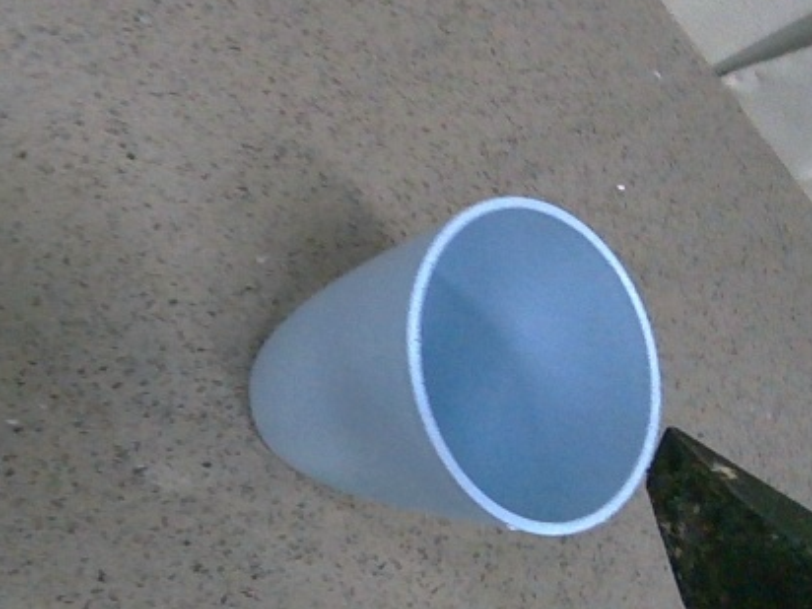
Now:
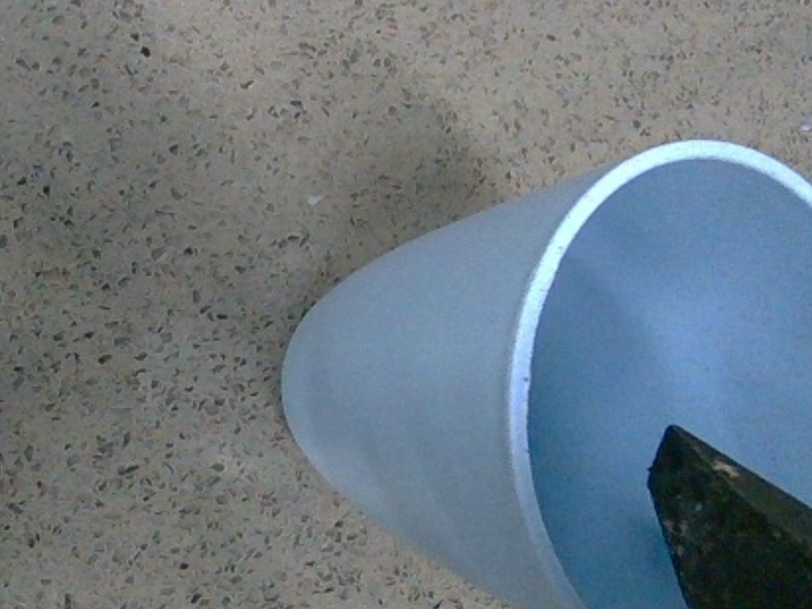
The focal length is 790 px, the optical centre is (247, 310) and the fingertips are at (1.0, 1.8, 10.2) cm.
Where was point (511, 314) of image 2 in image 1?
[402, 327]
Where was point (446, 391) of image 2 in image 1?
[373, 376]
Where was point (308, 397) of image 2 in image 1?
[275, 402]
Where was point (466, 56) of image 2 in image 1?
[364, 147]
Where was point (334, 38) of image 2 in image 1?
[266, 139]
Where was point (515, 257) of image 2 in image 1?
[398, 286]
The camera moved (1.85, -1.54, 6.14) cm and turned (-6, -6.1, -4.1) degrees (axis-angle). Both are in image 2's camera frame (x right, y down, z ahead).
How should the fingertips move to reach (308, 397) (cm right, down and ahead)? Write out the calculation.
Match in image 1: (275, 402)
Lens distortion: small
With the camera's turn undone = (275, 402) rotated by (6, 6.1, 4.1) degrees = (356, 324)
Disparity in y = 324 - 397 = -73 px
Pixels from centre = 324 - 310 = 14 px
Depth = (focal length * move down - pixels from centre * move ahead) / disparity = (790 * (-1.54) - 14 * 6.14) / (-73) = (-1216.6 - 85.96) / (-73) = -1302.56 / (-73) = 17.8 cm
Right of the camera = (x - centre x) * depth / focal length = (308 - 247) * 17.8 / 790 = 1.4 cm
Down from the camera = (y - centre y) * depth / focal length = (397 - 310) * 17.8 / 790 = 2.0 cm
Offset = (right, down, depth) - fingertips = (1.4, 2.0, 17.8) - (1.0, 1.8, 10.2) = (0.4, 0.2, 7.6) cm
Is that point where the fingertips would close? no
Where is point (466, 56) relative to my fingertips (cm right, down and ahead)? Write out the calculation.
Match in image 1: (364, 147)
Lens distortion: small, but the shift is too small to rely on once the turn is undone
Depth by eye ~ 22.6 cm
Right of the camera = (x - centre x) * depth / focal length = (466 - 247) * 22.6 / 790 = 6.3 cm
Down from the camera = (y - centre y) * depth / focal length = (56 - 310) * 22.6 / 790 = -7.3 cm
Offset = (right, down, depth) - fingertips = (6.3, -7.3, 22.6) - (1.0, 1.8, 10.2) = (5.3, -9.1, 12.4) cm
Is that point where the fingertips would close? no
